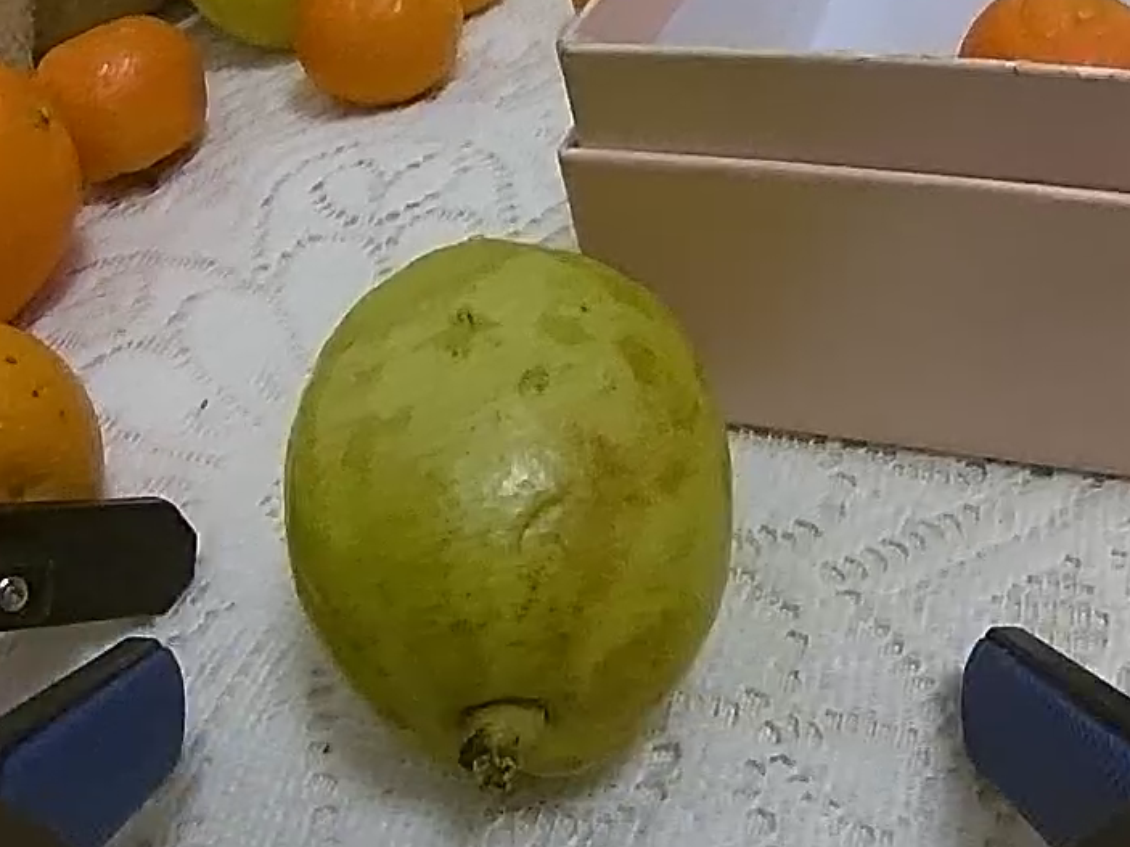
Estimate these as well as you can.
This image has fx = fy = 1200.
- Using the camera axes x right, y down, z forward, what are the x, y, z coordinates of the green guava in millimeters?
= (-6, 15, 124)
